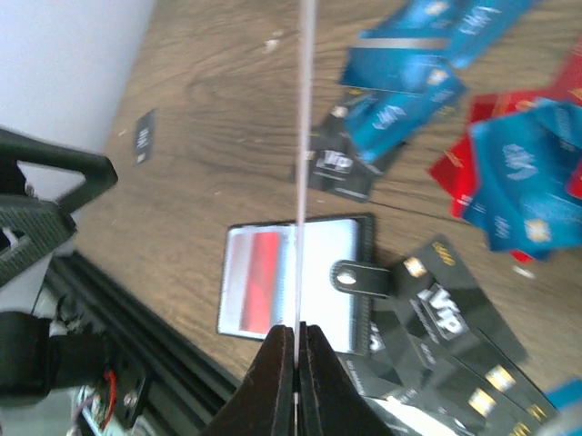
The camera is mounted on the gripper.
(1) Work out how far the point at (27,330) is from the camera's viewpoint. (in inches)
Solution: ~14.2 in
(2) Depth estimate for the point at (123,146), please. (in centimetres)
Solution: ~56.5 cm
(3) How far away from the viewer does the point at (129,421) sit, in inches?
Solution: ~14.7 in
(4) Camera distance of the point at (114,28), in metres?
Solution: ~0.638 m
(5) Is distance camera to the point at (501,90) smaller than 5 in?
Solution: no
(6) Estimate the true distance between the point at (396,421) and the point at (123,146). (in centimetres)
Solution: ~53.7 cm
